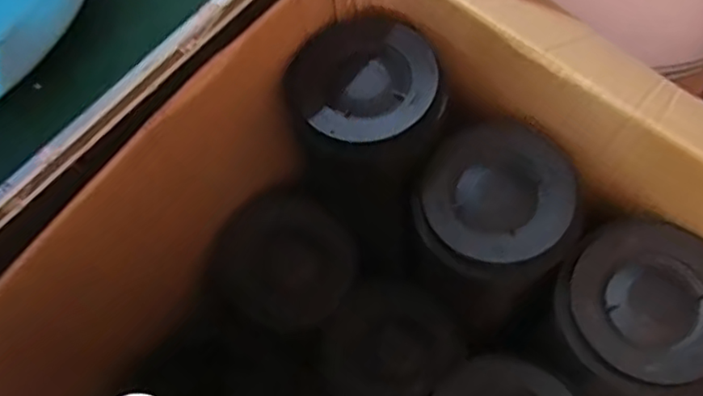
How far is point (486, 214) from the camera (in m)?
0.445
